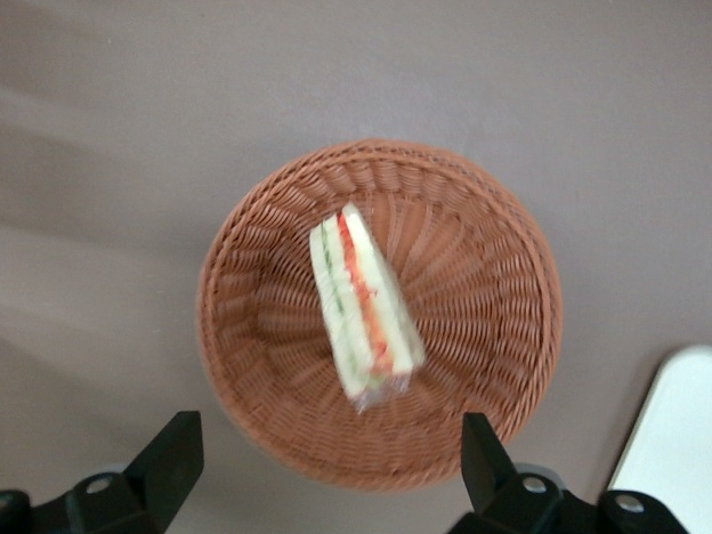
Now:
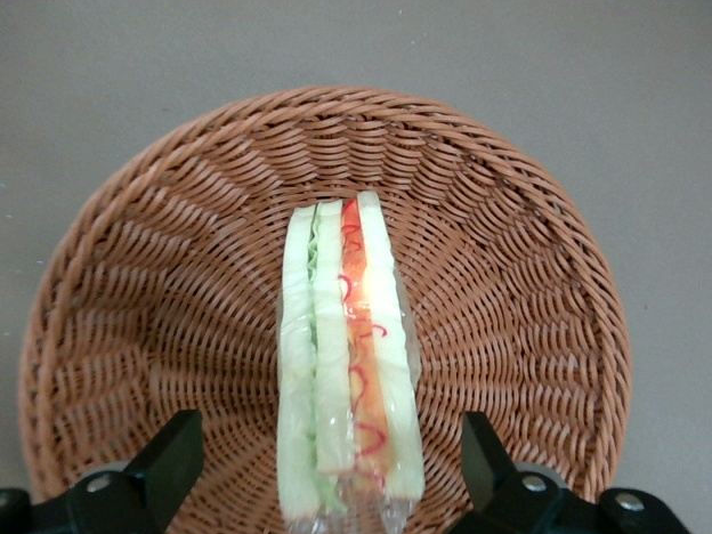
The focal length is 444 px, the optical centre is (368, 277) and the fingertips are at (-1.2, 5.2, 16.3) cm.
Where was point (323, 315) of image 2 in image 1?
[341, 294]
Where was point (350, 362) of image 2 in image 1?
[361, 315]
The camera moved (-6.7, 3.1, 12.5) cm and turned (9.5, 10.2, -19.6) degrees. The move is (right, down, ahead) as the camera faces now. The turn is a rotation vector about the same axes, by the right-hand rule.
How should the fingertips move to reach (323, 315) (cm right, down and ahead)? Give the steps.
Same point in image 1: (341, 294)
Lens distortion: small
Without the rotation = (341, 294) rotated by (-9.5, -10.2, 19.6) degrees = (243, 345)
Disparity in x = 243 − 323 = -80 px
Pixels from centre = 243 − 368 = -125 px
Depth = (focal length × move right − pixels from centre × move ahead) ÷ disparity = (444 × (-6.7) − (-125) × 12.5) ÷ (-80) = (-2974.8 − (-1562.5)) ÷ (-80) = -1412.3 ÷ (-80) = 17.7 cm
Right of the camera = (x − centre x) × depth ÷ focal length = (323 − 368) × 17.7 ÷ 444 = -1.8 cm
Down from the camera = (y − centre y) × depth ÷ focal length = (315 − 277) × 17.7 ÷ 444 = 1.5 cm
From the fingertips = (right, down, depth) − fingertips = (-1.8, 1.5, 17.7) − (-1.2, 5.2, 16.3) = (-0.6, -3.7, 1.4) cm
Would the fingertips close on that exact spot? no
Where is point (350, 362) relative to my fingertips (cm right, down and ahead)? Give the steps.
Same point in image 1: (361, 315)
Lens distortion: small
Without the rotation = (361, 315) rotated by (-9.5, -10.2, 19.6) degrees = (255, 373)
Disparity in x = 255 − 350 = -95 px
Pixels from centre = 255 − 368 = -113 px
Depth = (focal length × move right − pixels from centre × move ahead) ÷ disparity = (444 × (-6.7) − (-113) × 12.5) ÷ (-95) = (-2974.8 − (-1412.5)) ÷ (-95) = -1562.3 ÷ (-95) = 16.4 cm
Right of the camera = (x − centre x) × depth ÷ focal length = (350 − 368) × 16.4 ÷ 444 = -0.7 cm
Down from the camera = (y − centre y) × depth ÷ focal length = (362 − 277) × 16.4 ÷ 444 = 3.1 cm
From the fingertips = (right, down, depth) − fingertips = (-0.7, 3.1, 16.4) − (-1.2, 5.2, 16.3) = (0.5, -2.1, 0.1) cm
Would the fingertips close on that exact spot? no
